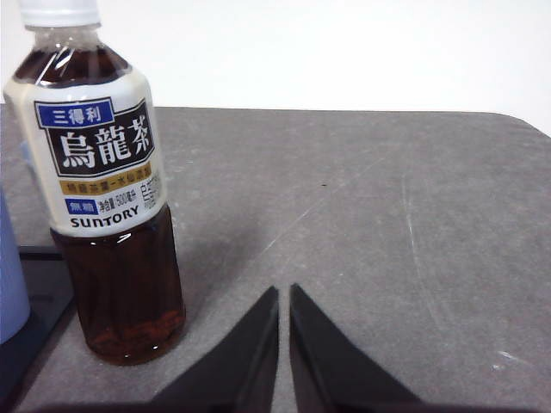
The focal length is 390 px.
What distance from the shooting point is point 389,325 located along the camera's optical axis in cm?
27.7

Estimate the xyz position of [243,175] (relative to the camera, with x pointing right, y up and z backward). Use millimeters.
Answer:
(-48, 36, -470)

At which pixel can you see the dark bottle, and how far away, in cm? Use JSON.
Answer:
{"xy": [107, 188], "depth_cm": 18.5}

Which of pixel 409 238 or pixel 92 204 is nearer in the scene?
pixel 92 204

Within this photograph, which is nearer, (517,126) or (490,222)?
(490,222)

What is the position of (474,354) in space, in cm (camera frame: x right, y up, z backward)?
(12.7, -9.8, -25.8)

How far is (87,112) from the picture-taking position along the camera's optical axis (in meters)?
0.167

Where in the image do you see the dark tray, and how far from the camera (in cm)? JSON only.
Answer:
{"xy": [34, 293], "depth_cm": 29.1}

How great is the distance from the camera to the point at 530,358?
0.839ft

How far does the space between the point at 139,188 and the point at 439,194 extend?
35.0 cm

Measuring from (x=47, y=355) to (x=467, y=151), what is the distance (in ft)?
1.761

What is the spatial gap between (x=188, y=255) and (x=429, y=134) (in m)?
0.438

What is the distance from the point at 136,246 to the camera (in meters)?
0.209

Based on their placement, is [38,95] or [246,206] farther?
[246,206]

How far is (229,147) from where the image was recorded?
21.37 inches

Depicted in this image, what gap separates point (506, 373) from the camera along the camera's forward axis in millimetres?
246

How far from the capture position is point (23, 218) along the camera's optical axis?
380mm

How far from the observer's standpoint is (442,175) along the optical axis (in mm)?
485

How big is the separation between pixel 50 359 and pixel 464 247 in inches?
13.32
